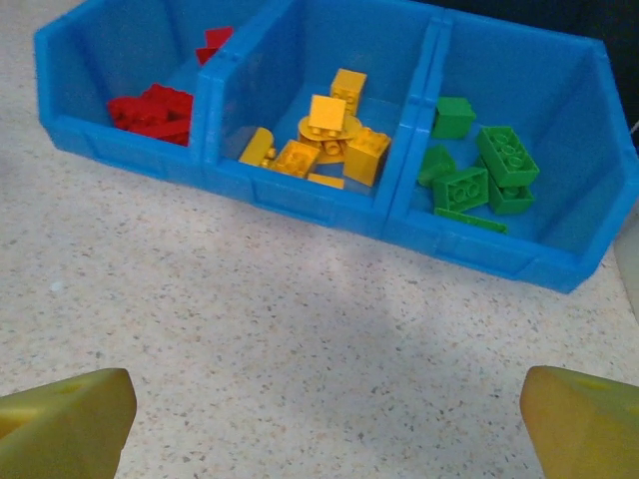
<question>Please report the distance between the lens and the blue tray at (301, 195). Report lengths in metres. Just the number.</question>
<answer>0.307</answer>
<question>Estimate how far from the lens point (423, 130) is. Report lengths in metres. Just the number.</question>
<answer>0.269</answer>
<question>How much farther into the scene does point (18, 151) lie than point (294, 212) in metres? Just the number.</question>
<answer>0.058</answer>
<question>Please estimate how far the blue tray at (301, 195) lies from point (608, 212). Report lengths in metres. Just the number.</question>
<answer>0.215</answer>
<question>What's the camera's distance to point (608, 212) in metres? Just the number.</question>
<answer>0.261</answer>
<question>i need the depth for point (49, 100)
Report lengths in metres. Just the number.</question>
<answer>0.323</answer>
